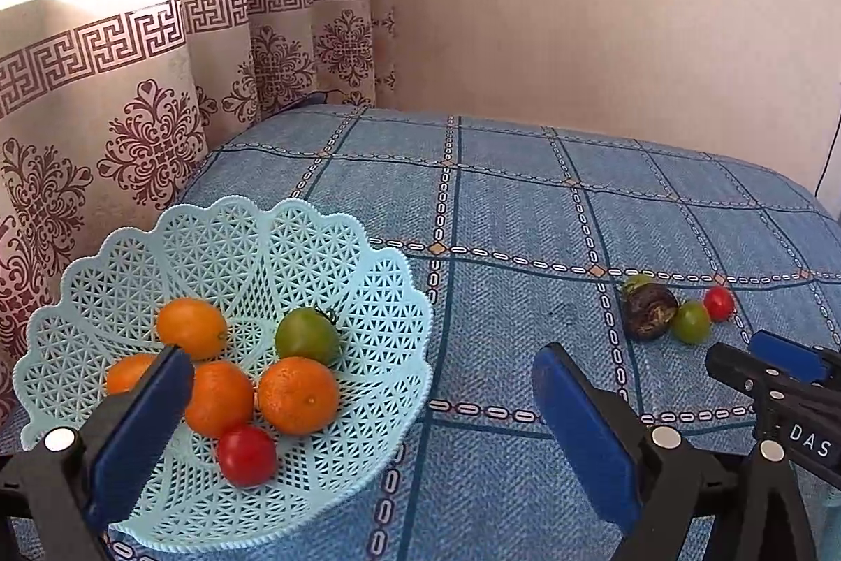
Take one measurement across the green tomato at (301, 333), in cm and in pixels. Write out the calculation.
Physical size ≈ 3.5 cm
Endpoints: (276, 329), (341, 340)
Size in the image = √((341 - 276)² + (340 - 329)²) = 66 px
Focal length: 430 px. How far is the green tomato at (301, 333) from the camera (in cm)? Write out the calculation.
Distance from the camera = focal length · physical size / size in the image = 430 · 3.5 / 66 = 22.8 cm
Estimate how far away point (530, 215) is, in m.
0.346
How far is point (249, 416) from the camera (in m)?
0.188
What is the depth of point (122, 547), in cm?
13.9
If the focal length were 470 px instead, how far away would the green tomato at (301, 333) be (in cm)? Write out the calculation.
Distance from the camera = focal length · physical size / size in the image = 470 · 3.5 / 66 = 24.9 cm
